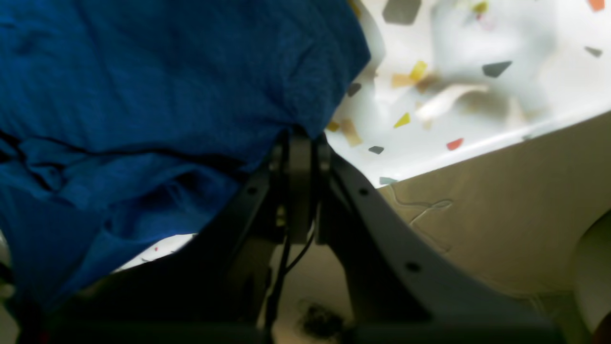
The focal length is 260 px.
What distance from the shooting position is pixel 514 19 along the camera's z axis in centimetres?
10.0

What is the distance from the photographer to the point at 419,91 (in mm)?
126

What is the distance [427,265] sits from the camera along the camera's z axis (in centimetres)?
5.7

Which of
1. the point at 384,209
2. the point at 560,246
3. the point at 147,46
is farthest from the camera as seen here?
the point at 560,246

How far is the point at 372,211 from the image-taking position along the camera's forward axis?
0.073 meters

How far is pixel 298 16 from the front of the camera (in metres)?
0.106

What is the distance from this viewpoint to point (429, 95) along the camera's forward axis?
126mm

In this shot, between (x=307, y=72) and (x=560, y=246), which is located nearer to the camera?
(x=307, y=72)

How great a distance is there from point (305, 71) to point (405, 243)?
0.082 meters

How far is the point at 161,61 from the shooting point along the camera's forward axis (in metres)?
0.131

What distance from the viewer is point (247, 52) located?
121mm

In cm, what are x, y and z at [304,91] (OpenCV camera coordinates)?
(-0.1, -3.5, 11.3)

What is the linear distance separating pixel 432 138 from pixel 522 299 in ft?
5.590

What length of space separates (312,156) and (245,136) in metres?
0.059

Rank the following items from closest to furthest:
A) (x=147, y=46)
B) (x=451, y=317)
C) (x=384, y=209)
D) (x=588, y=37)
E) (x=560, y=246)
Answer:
(x=451, y=317) → (x=384, y=209) → (x=588, y=37) → (x=147, y=46) → (x=560, y=246)

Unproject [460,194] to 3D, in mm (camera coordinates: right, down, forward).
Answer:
(615, 88, 1038)

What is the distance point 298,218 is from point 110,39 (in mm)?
130

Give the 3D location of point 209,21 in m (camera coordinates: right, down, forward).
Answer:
(-0.044, -0.068, 0.118)

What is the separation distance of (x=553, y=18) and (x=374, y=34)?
0.065 meters

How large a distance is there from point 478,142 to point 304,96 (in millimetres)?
86

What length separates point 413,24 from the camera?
0.362 feet

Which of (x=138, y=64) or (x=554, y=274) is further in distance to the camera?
(x=554, y=274)

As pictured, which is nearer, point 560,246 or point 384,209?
point 384,209
